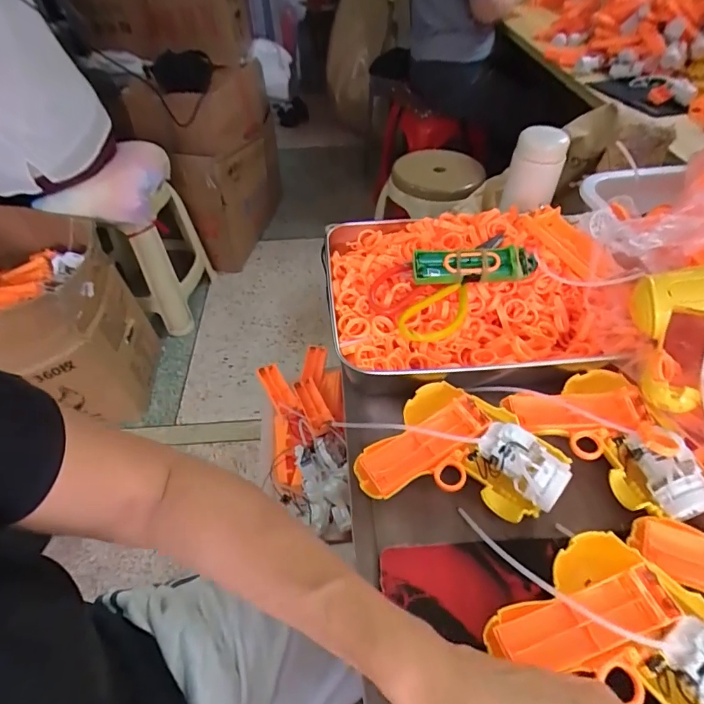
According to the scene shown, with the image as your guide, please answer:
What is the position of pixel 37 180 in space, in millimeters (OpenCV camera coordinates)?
(-796, -434, 1128)

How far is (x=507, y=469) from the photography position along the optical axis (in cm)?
34.4

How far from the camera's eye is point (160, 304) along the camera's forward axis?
1412 millimetres

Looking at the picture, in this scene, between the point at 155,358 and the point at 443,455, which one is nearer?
the point at 443,455

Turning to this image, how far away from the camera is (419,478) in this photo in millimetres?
356

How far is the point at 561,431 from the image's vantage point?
37.9cm

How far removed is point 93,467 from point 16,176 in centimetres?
122.4

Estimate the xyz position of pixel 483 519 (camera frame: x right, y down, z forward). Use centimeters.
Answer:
(10.3, 13.1, 35.0)

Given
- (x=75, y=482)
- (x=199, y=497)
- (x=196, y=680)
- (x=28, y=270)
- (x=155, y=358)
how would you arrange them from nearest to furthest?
(x=75, y=482) → (x=199, y=497) → (x=196, y=680) → (x=28, y=270) → (x=155, y=358)

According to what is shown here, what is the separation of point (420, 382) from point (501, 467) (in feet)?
0.328

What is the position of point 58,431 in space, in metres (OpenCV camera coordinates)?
(-0.156, 0.042, 0.237)

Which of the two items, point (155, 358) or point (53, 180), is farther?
point (155, 358)

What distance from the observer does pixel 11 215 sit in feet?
3.890

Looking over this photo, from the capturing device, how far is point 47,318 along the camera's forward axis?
1024 mm

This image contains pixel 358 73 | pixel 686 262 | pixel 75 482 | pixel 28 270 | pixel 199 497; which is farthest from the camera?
pixel 358 73

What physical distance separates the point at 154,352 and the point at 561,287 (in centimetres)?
123.4

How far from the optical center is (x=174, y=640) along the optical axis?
373mm

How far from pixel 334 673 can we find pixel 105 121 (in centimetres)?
134.2

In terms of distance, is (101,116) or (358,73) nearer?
(101,116)

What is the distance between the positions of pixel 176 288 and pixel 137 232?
21.3 centimetres

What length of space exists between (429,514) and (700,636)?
0.175 m

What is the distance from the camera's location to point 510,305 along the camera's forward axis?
1.517 ft

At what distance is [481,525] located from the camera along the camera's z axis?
34.8 cm
